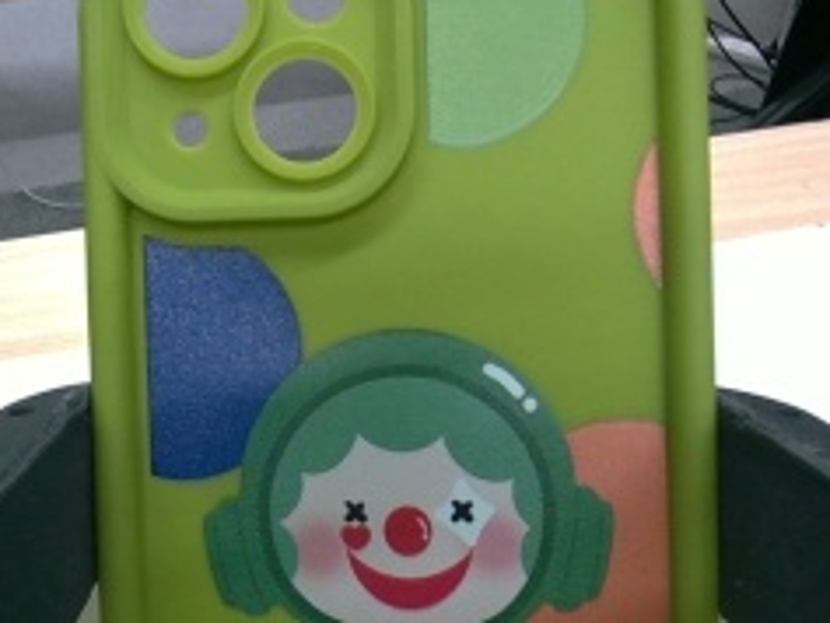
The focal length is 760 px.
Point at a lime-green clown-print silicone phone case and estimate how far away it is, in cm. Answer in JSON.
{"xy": [397, 239], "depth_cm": 8.9}
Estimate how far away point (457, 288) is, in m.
0.09
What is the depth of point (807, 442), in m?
0.08
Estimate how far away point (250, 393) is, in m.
0.09
